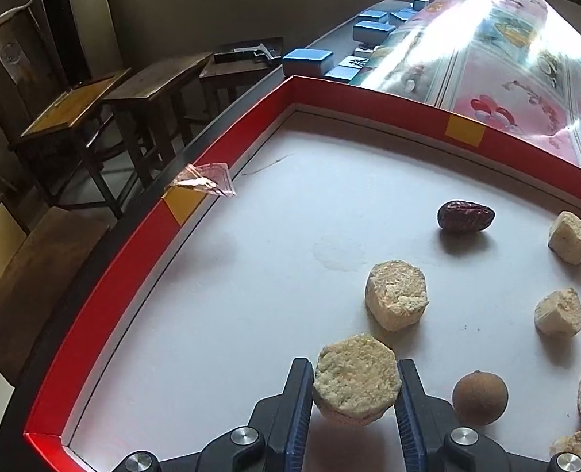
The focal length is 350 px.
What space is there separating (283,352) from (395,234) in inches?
3.24

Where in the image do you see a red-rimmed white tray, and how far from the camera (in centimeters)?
[528, 153], 19.0 centimeters

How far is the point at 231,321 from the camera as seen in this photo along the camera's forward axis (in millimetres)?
151

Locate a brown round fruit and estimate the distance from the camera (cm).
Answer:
(479, 398), 10.1 cm

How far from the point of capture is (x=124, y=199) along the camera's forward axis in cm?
136.9

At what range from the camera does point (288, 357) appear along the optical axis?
0.139m

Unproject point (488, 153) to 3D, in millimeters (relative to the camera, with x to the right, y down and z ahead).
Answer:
(128, -60, 205)

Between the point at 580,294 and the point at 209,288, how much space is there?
0.645ft

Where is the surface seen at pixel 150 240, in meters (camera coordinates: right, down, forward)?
(-0.067, 0.000, 0.160)

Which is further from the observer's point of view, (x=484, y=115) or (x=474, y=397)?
(x=484, y=115)

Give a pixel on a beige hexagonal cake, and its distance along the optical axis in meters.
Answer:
(356, 384), 0.096 meters

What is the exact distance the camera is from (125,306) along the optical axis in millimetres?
151

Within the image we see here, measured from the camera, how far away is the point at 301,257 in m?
0.169

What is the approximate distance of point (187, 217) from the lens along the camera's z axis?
0.180 m

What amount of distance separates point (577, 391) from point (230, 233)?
19.1cm

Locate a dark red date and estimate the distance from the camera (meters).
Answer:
(465,215), 0.162 meters

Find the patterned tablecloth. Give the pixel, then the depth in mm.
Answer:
[528,84], 282 mm

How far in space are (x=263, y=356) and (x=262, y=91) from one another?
9.79 inches

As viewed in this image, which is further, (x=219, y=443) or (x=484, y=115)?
(x=484, y=115)

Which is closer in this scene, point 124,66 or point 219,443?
point 219,443

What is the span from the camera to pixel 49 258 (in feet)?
2.033

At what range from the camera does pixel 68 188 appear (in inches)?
58.31
